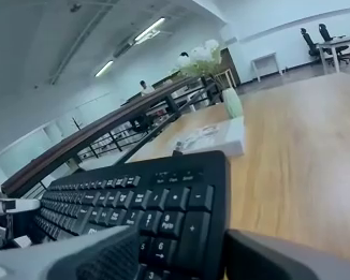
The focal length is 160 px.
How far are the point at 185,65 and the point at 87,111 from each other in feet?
19.461

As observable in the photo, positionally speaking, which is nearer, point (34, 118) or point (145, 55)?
point (34, 118)

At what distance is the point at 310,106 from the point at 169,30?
20.924 feet

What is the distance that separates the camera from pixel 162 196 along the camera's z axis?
0.384 ft

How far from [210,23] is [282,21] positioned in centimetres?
227.3

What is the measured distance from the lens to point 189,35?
205.21 inches

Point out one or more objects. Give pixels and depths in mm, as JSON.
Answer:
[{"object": "keyboard", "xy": [150, 192], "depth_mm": 124}]

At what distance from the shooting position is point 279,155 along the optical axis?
0.304 m

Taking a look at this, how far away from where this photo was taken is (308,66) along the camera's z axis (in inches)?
147.36

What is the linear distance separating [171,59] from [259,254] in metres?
6.532

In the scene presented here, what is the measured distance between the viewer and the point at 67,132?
16.146ft

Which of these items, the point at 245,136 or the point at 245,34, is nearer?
the point at 245,136

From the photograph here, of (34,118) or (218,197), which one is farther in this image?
(34,118)

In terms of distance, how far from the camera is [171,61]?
583.7 centimetres

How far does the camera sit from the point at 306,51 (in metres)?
3.649

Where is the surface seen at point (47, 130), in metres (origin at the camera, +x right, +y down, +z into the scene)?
(-4.095, -0.349, 4.497)

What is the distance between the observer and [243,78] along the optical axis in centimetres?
509.8

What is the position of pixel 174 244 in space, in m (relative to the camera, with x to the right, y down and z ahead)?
(-0.001, 0.069, 0.096)
